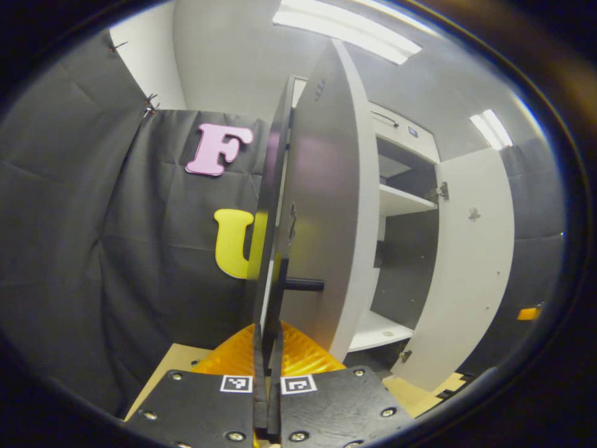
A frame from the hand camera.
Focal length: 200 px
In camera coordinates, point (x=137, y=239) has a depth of 62 cm.
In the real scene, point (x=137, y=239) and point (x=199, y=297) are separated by 39 cm, point to point.
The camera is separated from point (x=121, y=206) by 59 cm.
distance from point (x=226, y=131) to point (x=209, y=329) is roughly 112 cm
